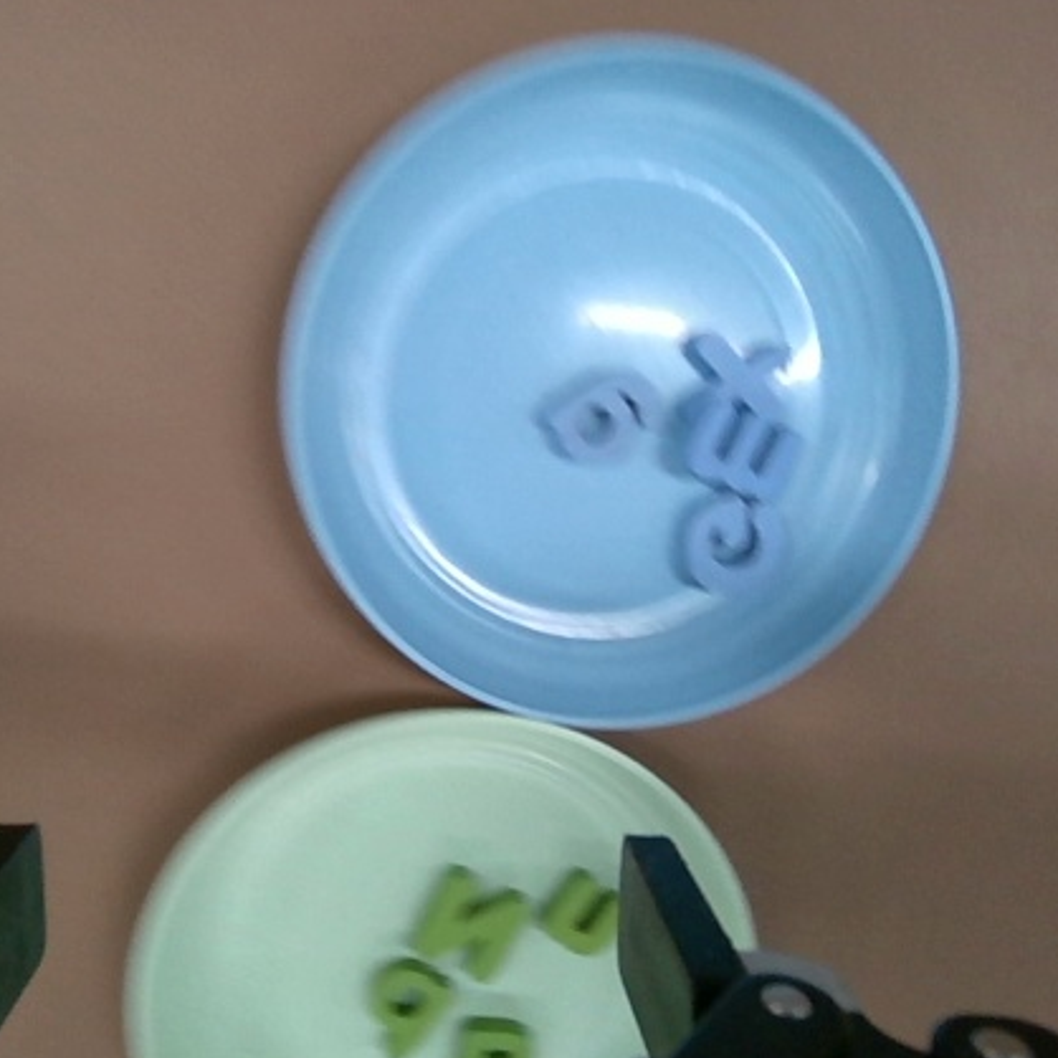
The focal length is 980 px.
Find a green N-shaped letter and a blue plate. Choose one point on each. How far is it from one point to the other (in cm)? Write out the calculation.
Green N-shaped letter: at (474, 922), depth ~ 31.9 cm
Blue plate: at (621, 373), depth ~ 30.3 cm
Difference across the image ~ 18.2 cm
Depth difference = 31.9 - 30.3 = 1.6 cm
Distance = sqrt(difference across the image**2 + depth difference**2) = sqrt(18.2**2 + 1.6**2) = 18.3 cm
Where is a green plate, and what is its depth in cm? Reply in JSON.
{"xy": [294, 892], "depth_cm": 32.1}
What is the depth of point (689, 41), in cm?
29.5
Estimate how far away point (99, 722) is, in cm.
31.5
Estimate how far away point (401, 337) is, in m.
0.295
